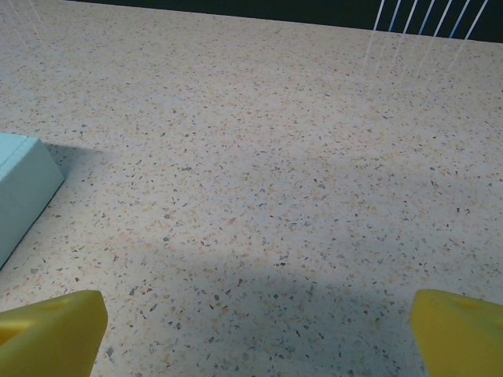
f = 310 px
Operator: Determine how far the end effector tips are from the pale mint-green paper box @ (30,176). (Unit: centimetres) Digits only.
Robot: 17.7
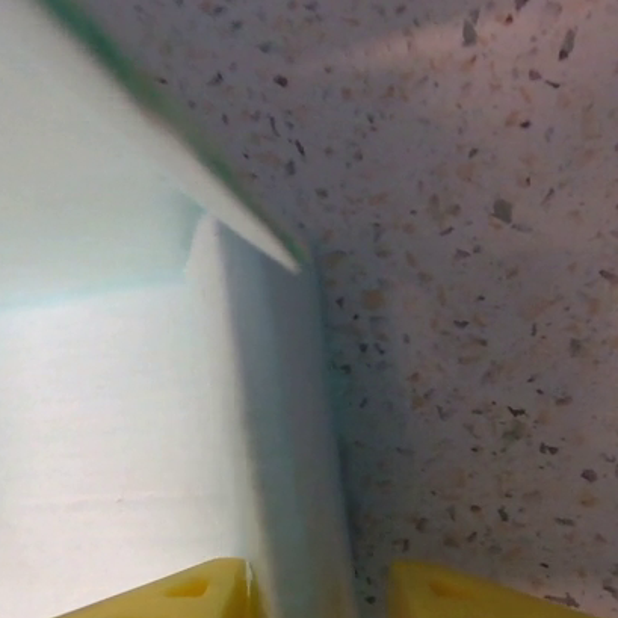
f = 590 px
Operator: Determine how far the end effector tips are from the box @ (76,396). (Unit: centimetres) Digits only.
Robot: 6.8
